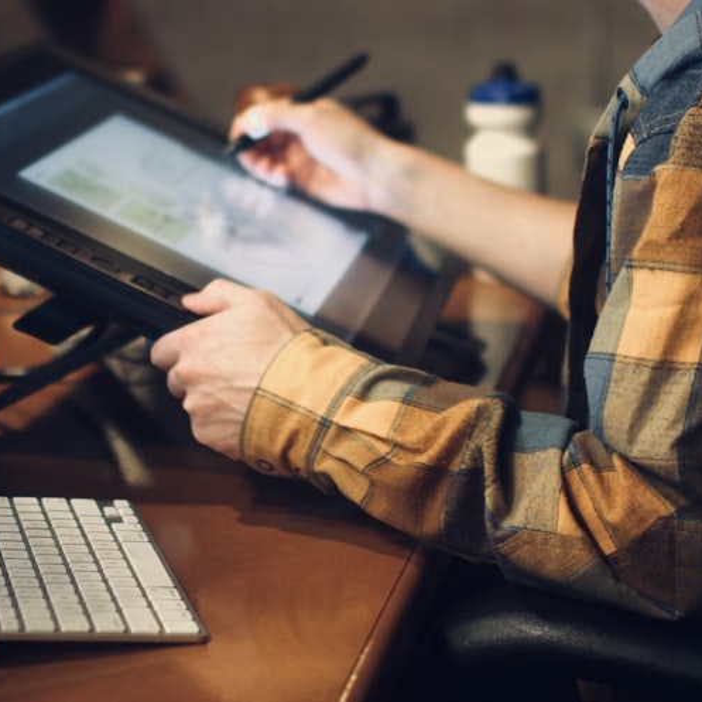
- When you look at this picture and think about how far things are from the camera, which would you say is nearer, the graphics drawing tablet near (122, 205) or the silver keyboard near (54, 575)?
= silver keyboard
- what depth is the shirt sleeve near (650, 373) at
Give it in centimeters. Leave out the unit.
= 129.2
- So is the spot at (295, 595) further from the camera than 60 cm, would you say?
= Yes
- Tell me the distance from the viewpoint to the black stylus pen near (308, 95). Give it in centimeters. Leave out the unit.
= 189.6
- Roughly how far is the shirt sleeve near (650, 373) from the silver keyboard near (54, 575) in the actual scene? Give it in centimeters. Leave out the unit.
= 41.7
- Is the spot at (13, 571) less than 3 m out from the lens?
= Yes
